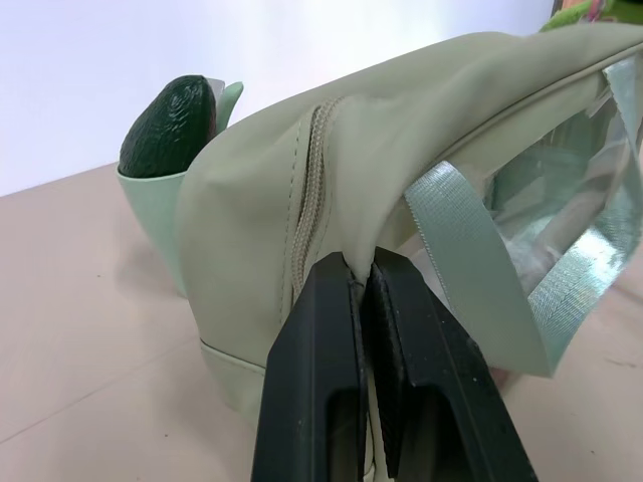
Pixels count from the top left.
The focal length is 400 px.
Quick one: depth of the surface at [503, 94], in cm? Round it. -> 11 centimeters.
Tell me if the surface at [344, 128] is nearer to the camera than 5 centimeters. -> Nope.
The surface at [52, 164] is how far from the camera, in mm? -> 516 millimeters.
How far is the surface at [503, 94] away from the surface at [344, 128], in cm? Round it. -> 5 centimeters.
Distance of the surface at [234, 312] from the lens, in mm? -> 127 millimeters.
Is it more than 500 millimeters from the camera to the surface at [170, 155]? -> Nope.
